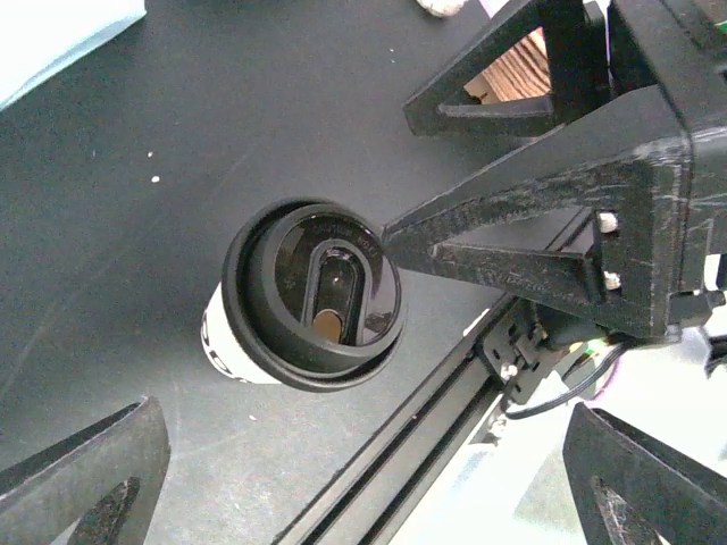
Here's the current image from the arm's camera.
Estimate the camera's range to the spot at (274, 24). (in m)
0.376m
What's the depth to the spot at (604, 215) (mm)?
104mm
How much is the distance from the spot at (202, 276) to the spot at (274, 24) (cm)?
23.5cm
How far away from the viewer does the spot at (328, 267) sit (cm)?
19.2cm
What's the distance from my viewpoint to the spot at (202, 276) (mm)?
282mm
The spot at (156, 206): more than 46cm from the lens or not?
nope
